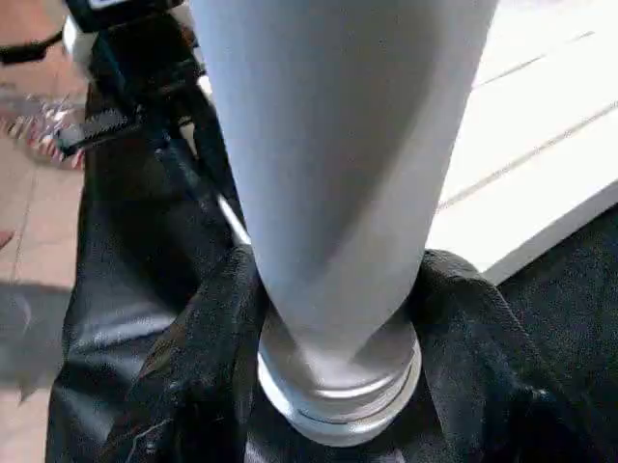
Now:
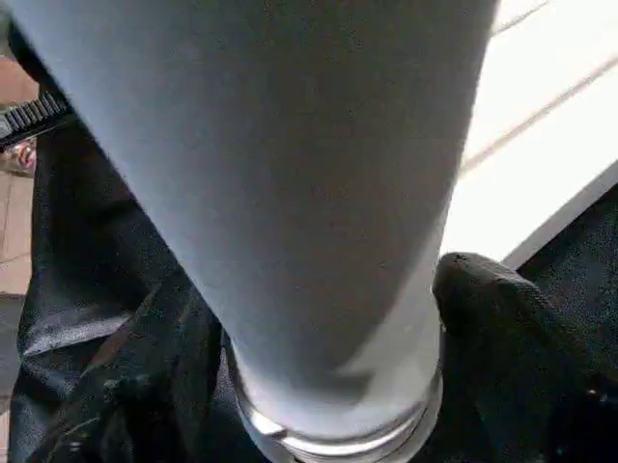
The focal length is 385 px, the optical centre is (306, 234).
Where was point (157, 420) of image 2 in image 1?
on the gripper
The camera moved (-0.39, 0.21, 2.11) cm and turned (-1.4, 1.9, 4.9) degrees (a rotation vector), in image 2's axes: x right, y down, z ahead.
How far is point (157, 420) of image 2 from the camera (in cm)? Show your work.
In image 1: it moves with the camera, so can't triangulate
Estimated depth ≈ 5.9 cm
